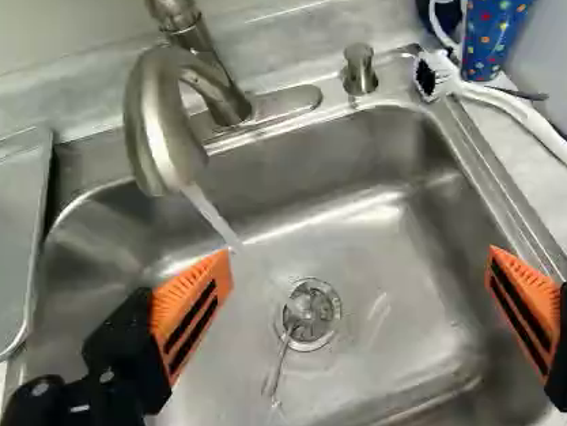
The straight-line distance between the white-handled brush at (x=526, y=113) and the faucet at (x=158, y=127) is 0.410 m.
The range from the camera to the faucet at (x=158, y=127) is 0.239 m.
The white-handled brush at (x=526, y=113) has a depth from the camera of 0.346 m.
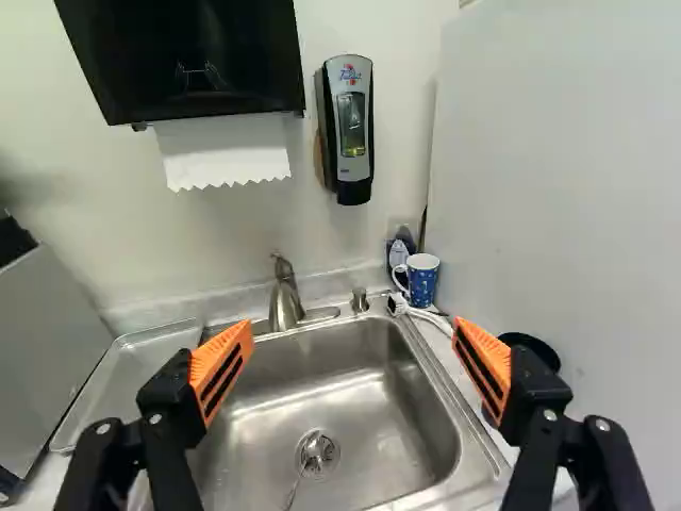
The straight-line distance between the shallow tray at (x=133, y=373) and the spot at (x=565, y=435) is 0.811 m.
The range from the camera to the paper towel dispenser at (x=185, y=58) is 0.318 m.
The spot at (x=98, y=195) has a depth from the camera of 0.550 m.
